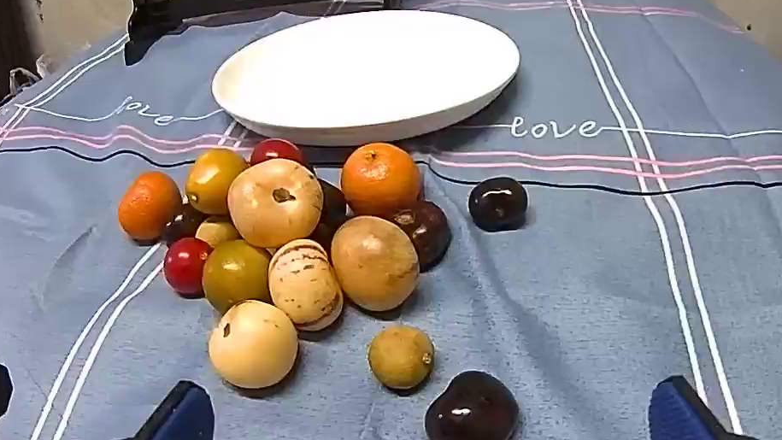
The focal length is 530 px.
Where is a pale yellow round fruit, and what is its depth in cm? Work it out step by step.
Location: (376, 263)
Edge pixels: (353, 218), (396, 306)
Apparent size = sqrt((396 - 353)^2 + (306 - 218)^2) = 98 px
True size ≈ 4.4 cm
Distance from the camera = focal length * true size / apparent size = 530 * 4.4 / 98 = 23.8 cm
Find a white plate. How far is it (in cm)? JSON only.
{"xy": [356, 78], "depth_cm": 44.7}
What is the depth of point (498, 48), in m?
0.44
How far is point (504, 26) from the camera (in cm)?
52.8
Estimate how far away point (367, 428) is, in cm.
19.8
